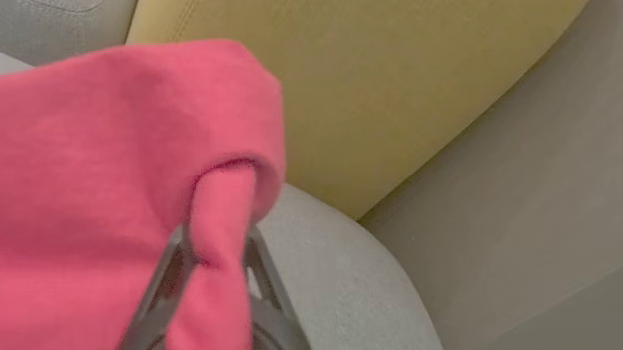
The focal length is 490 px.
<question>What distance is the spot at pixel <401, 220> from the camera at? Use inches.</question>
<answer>21.4 in.</answer>
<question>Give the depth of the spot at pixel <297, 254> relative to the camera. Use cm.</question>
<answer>33.6 cm.</answer>
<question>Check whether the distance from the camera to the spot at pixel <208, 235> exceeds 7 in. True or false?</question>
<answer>False.</answer>
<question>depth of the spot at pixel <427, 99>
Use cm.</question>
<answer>45.8 cm.</answer>
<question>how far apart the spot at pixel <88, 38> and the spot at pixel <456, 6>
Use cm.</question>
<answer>32.7 cm.</answer>
